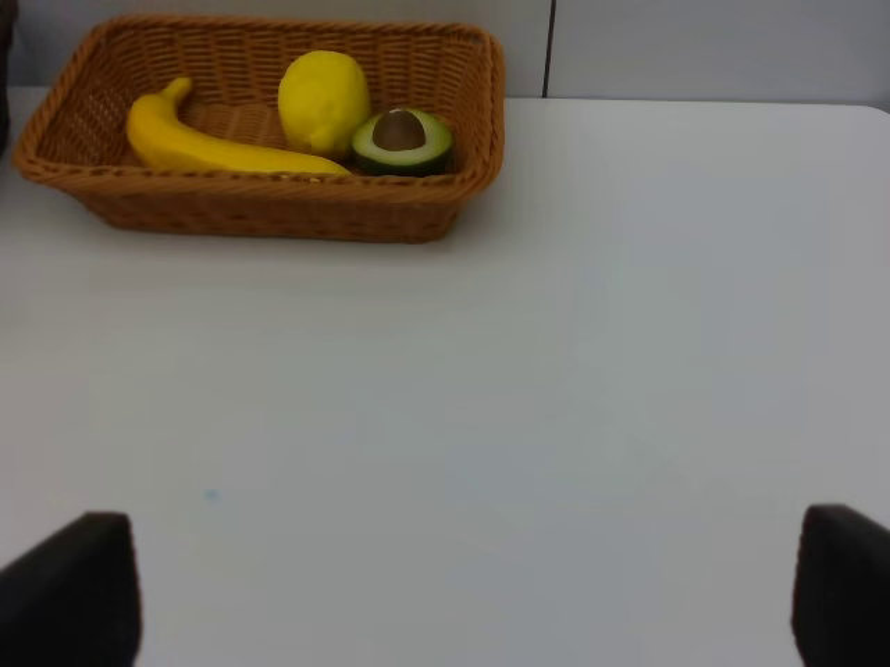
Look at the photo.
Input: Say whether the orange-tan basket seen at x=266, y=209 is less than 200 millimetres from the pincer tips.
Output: No.
